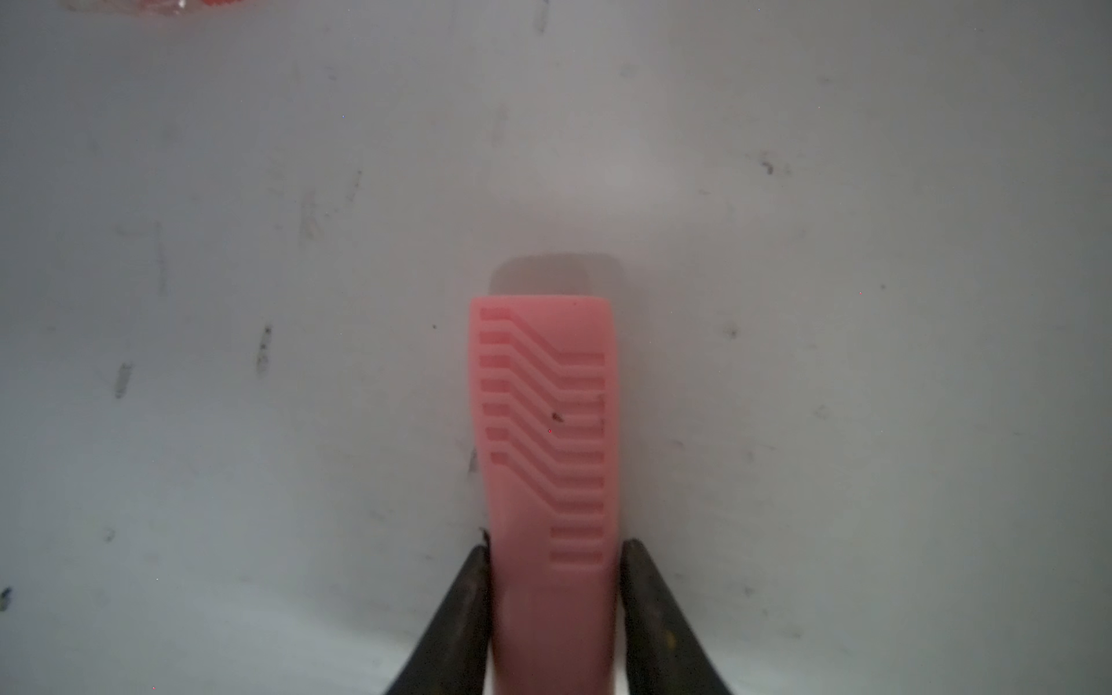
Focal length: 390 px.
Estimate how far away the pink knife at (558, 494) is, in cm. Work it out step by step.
Actual size ≈ 2.8 cm
Edge pixels: (485, 496), (618, 493)
Apparent size = √((618 - 485)² + (496 - 493)²) = 133 px
Depth = focal length · actual size / apparent size = 390 · 2.8 / 133 = 8.2 cm
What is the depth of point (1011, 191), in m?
0.098
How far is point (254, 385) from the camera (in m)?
0.102
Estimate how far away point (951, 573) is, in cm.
9.5
